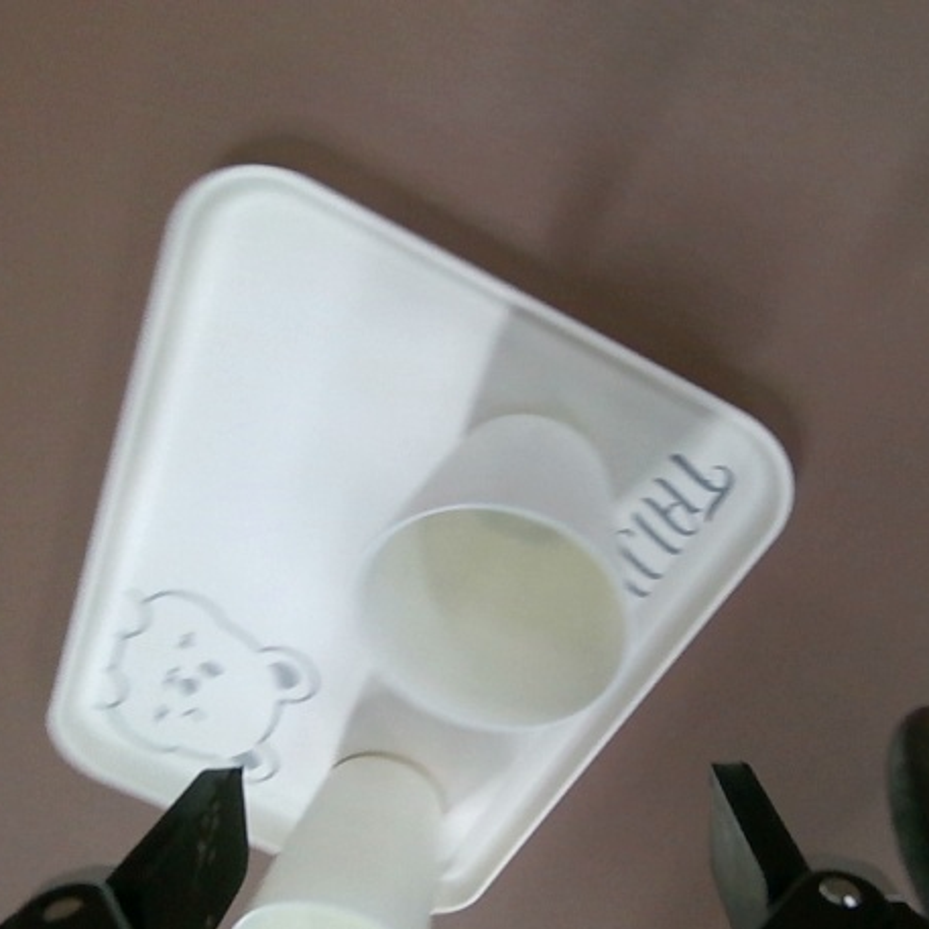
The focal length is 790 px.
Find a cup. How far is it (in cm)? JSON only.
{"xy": [346, 895], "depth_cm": 29.0}
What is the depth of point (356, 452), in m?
0.287
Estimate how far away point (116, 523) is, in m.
0.312
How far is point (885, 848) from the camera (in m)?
0.353
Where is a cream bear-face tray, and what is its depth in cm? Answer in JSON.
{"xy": [324, 354], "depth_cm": 27.0}
